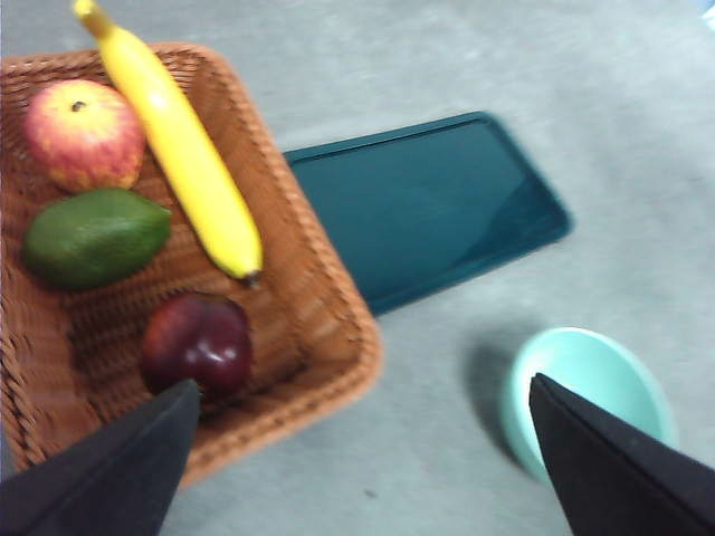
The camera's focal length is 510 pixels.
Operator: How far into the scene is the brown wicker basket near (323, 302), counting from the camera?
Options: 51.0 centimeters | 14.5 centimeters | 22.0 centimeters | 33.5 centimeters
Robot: 33.5 centimeters
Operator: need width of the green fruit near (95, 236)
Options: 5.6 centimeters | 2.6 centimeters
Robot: 5.6 centimeters
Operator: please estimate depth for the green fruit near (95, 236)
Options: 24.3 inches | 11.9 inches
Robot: 11.9 inches
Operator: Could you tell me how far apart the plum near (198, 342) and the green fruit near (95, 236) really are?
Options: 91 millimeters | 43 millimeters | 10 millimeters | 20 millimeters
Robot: 91 millimeters
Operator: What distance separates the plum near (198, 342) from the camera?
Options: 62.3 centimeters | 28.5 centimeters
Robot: 28.5 centimeters
